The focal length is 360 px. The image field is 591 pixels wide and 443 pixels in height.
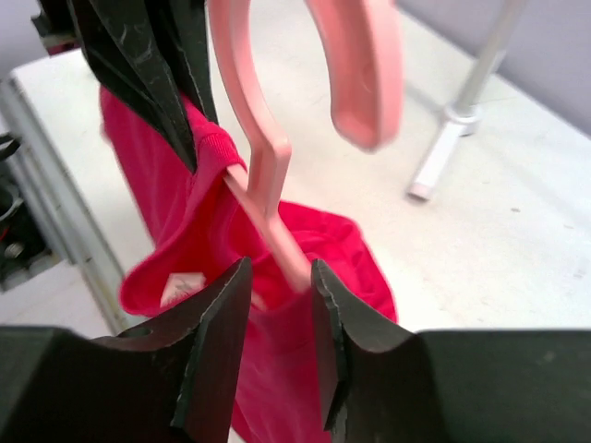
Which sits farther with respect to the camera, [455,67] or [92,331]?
[455,67]

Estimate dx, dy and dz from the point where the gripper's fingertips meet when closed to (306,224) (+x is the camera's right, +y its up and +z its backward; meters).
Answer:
(0.019, 0.019, -0.299)

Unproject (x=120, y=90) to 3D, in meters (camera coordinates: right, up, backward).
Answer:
(-0.091, 0.070, -0.185)

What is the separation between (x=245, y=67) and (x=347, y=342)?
9.2cm

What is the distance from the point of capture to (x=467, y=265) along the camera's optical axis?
46.6 centimetres

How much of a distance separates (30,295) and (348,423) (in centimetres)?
49.0

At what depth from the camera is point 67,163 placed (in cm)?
52.9

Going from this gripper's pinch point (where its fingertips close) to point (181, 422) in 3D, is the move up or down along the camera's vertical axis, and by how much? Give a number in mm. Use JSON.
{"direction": "down", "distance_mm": 22}

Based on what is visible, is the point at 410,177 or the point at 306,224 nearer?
the point at 306,224

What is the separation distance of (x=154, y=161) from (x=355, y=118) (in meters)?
0.182

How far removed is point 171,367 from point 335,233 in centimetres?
39.5

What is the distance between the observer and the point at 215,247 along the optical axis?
0.205 m

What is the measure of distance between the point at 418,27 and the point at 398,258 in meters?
0.519

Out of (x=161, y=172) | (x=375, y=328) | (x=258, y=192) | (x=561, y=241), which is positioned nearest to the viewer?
(x=375, y=328)

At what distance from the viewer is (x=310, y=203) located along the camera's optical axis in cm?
50.7

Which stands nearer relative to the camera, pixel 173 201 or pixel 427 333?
pixel 427 333

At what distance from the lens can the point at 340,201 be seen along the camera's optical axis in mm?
510

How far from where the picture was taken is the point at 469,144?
1.862 feet

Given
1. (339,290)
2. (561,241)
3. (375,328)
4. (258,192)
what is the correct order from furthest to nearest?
(561,241) → (258,192) → (339,290) → (375,328)

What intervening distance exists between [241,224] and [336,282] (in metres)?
0.097

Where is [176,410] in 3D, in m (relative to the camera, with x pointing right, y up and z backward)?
(-0.022, -0.034, -0.066)

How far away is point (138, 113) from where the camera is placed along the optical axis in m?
0.190

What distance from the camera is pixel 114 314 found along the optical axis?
426mm

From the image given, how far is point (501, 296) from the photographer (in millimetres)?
447

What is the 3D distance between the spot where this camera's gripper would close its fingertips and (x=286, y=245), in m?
0.010

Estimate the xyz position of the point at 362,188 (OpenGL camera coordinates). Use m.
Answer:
(0.096, 0.055, -0.522)

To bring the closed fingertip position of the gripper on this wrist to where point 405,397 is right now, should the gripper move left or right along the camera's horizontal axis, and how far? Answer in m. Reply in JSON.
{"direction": "right", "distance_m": 0.019}
